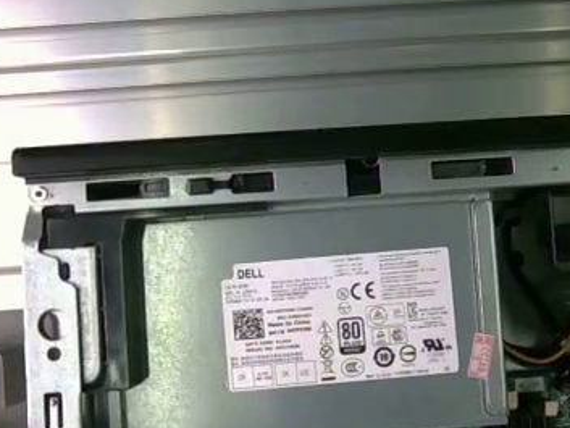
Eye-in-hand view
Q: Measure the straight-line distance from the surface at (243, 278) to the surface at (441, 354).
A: Close to 71 millimetres.
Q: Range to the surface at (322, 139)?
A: Roughly 208 millimetres.
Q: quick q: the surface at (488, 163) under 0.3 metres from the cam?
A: Yes.
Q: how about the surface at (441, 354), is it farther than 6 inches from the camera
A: Yes.
